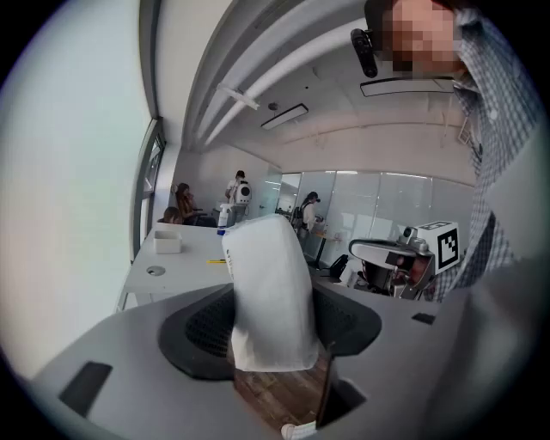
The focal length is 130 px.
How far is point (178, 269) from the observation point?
1.327ft

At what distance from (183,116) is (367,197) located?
11.052ft

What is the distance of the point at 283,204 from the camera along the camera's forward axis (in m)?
4.429

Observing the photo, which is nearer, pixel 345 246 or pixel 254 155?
pixel 345 246

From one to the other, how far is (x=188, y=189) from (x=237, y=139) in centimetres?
221.2

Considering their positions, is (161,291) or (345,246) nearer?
(161,291)

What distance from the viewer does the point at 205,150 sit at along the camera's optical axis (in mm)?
2860

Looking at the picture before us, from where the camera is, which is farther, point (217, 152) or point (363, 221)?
point (217, 152)

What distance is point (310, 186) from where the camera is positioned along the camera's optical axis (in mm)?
3640

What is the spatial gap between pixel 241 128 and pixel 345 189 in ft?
10.981

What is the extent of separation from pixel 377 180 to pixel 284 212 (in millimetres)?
2845

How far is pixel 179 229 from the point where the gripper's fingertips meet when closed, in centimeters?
99.4

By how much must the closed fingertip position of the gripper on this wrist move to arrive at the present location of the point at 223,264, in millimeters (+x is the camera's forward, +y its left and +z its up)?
(436, 229, -147)

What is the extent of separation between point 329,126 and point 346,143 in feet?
2.105

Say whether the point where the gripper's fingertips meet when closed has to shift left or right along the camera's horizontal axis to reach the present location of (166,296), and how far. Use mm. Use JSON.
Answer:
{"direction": "left", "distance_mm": 306}

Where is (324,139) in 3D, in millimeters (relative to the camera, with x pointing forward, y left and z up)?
(3262, -1491, 2334)

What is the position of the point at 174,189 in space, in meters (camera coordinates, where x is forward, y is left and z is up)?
(1.724, 1.560, 0.480)

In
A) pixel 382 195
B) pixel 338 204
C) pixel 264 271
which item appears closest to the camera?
pixel 264 271

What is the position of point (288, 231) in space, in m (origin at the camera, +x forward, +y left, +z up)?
(0.083, -0.010, -0.008)

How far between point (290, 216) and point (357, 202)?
2054 millimetres

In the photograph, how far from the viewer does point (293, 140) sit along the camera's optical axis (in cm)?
400.4

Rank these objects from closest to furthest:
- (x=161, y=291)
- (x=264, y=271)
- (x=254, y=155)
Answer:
(x=264, y=271) → (x=161, y=291) → (x=254, y=155)

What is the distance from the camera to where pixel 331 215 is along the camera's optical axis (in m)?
3.050

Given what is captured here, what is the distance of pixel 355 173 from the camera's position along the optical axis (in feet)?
8.825

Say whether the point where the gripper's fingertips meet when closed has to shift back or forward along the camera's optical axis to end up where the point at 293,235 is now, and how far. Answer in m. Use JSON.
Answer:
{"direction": "back", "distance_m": 0.025}

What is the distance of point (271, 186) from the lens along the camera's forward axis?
435.7cm

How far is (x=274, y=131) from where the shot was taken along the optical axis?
11.708ft
